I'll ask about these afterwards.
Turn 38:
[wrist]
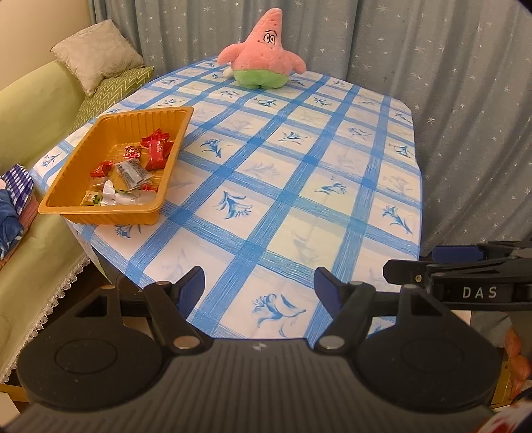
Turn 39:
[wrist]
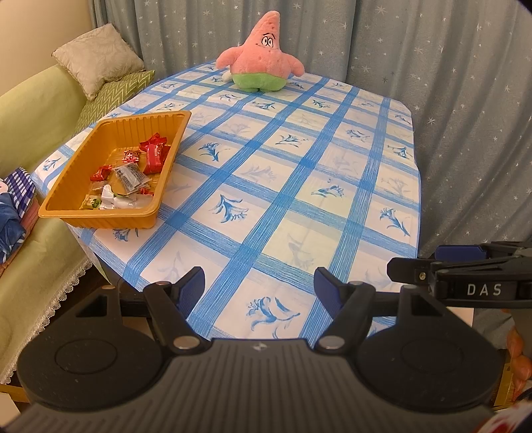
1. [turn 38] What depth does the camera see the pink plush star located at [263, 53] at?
Approx. 0.554m
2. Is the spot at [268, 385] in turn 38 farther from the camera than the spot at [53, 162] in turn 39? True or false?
False
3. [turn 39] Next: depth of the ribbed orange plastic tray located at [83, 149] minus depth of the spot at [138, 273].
Approx. 0.081m
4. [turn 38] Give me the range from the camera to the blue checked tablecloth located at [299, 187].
Approx. 0.398m
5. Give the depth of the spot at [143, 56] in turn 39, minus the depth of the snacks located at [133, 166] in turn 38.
0.748m
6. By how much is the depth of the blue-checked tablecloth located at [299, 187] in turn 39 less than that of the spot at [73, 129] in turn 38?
0.570m
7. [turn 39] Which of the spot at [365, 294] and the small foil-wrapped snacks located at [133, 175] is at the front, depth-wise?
The spot at [365, 294]
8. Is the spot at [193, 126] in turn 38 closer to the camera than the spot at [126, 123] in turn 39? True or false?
False
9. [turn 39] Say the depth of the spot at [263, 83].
Approx. 0.616m
